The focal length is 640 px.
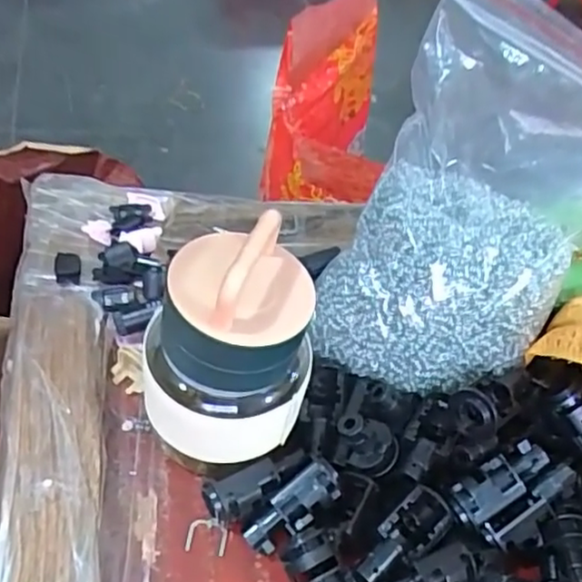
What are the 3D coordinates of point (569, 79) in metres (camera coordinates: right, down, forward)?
(0.136, -0.102, 0.314)

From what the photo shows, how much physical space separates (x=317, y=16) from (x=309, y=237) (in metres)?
0.403

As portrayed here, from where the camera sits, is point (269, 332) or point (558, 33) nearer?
point (269, 332)

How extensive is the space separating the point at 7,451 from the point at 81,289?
102 millimetres

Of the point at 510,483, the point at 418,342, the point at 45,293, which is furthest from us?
the point at 45,293

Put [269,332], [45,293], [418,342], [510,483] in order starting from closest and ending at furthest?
[269,332] → [510,483] → [418,342] → [45,293]

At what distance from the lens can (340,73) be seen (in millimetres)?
693

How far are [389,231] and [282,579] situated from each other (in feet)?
0.593

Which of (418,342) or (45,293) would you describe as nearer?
(418,342)

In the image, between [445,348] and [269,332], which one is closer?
[269,332]

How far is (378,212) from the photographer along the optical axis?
0.339 metres

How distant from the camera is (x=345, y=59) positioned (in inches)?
27.02

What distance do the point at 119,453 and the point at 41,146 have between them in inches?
19.20

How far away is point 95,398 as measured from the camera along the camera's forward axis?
1.081 feet

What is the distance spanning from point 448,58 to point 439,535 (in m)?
0.224

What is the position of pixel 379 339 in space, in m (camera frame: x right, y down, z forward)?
(0.046, 0.025, 0.326)

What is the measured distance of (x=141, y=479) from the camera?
32.0cm

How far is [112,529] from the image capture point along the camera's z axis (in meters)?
0.297

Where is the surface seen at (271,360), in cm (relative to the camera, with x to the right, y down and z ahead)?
(-0.8, 2.9, 25.9)

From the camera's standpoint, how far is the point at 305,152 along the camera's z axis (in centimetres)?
64.2

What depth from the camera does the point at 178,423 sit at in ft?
0.930

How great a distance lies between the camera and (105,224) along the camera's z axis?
39.6 cm

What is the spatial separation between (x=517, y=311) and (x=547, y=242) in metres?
0.042
